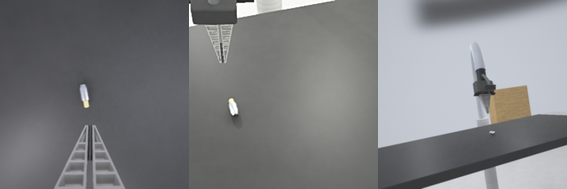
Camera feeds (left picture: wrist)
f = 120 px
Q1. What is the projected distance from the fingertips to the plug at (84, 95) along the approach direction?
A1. 8.7 cm

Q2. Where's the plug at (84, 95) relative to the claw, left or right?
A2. left

